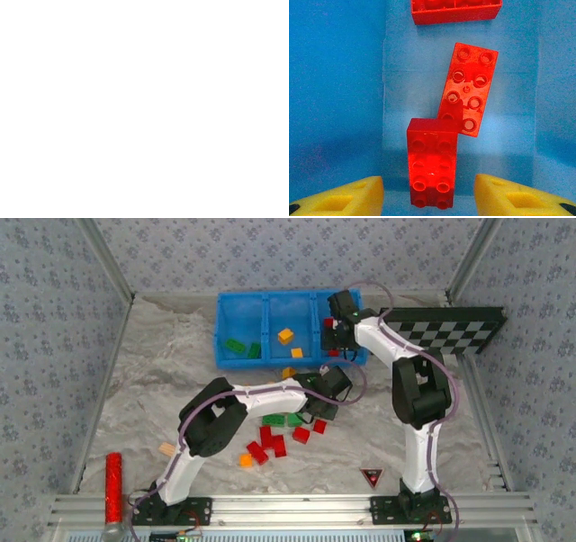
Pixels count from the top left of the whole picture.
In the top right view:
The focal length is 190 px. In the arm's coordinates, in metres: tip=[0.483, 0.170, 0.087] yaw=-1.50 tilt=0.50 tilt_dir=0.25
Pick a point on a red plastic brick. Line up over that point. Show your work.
Red plastic brick: pixel (432, 161)
Where the gripper would land: (433, 170)
Offset right in the image: about -0.001 m
Offset up in the image: about 0.005 m
Image right, in the arm's axes = (cos(yaw), sin(yaw)) = (cos(-1.50), sin(-1.50)) = (0.071, -0.997)
Image up, in the arm's axes = (-sin(yaw), cos(yaw)) = (0.997, 0.071)
Move = offset right * image right + offset up * image up = -0.001 * (0.071, -0.997) + 0.005 * (0.997, 0.071) = (0.005, 0.001) m
Target = tip + move = (0.483, 0.170) + (0.005, 0.001) = (0.488, 0.171) m
Length of the move = sqrt(0.005^2 + 0.001^2) = 0.005 m
Lined up already (within 0.02 m)? 0.005 < 0.02, so yes
